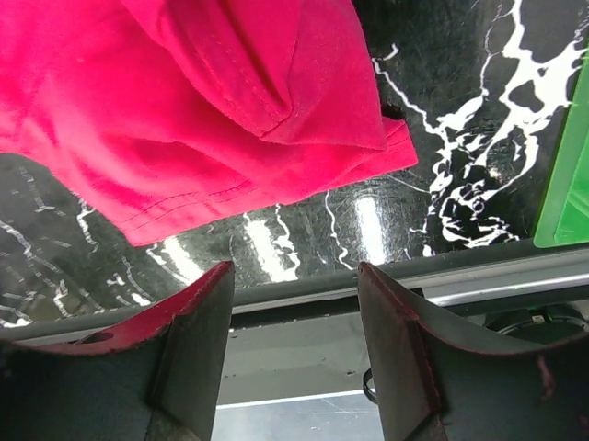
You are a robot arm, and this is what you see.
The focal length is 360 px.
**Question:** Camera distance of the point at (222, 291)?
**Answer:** Somewhere near 0.129 m.

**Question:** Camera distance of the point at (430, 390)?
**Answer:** Somewhere near 0.071 m.

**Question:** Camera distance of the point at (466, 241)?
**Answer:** Somewhere near 0.207 m.

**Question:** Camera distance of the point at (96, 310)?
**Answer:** Somewhere near 0.253 m.

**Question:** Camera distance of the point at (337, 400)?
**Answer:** Somewhere near 0.342 m.

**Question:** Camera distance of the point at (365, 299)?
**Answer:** Somewhere near 0.137 m.

